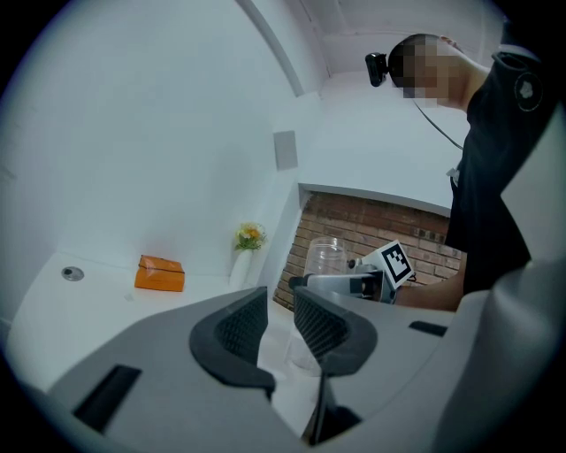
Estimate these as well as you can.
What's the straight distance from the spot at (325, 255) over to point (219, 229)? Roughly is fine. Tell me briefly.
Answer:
Estimated: 524 millimetres.
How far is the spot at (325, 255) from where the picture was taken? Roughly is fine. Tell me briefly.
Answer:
It's roughly 195 millimetres from the lens.
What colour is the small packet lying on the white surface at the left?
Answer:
The packet is orange.
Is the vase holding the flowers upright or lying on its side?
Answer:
Upright
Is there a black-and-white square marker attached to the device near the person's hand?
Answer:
Yes, a black-and-white square marker is attached to it.
